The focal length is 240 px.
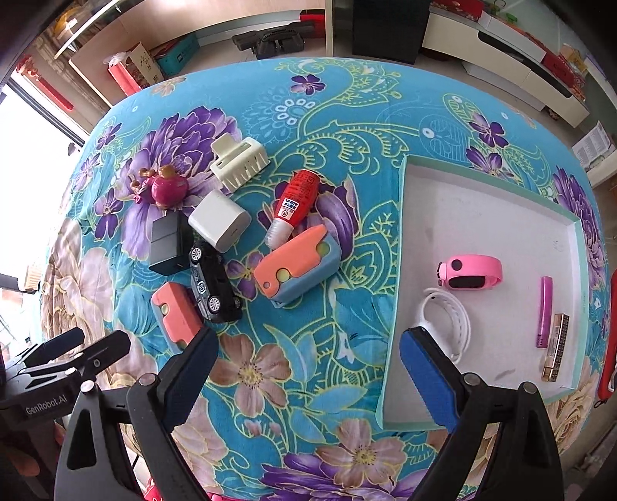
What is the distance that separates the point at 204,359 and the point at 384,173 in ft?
0.701

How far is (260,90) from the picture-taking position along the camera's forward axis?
0.238 m

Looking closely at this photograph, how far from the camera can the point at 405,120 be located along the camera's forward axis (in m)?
0.214

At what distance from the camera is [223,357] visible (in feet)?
0.611

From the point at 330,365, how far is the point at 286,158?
0.197m

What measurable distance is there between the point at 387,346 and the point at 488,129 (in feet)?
0.993

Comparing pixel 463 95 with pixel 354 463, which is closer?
pixel 354 463

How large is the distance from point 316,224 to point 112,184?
0.297m

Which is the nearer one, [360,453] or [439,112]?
[360,453]

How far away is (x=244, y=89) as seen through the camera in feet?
0.796

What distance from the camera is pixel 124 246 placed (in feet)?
0.721

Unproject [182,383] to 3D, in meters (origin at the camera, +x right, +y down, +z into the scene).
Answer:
(-0.047, 0.045, 0.072)

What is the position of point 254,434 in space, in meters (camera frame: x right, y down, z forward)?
(-0.048, 0.153, 0.169)

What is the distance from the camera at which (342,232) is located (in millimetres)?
204

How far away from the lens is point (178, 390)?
6.8 centimetres

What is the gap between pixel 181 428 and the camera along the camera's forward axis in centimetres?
17.4

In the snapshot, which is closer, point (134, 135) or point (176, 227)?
point (176, 227)

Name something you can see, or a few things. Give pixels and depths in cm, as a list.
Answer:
- black charger (166, 242): 18.4 cm
- white charger (218, 220): 18.7 cm
- toy car (213, 285): 17.4 cm
- tray (481, 200): 19.2 cm
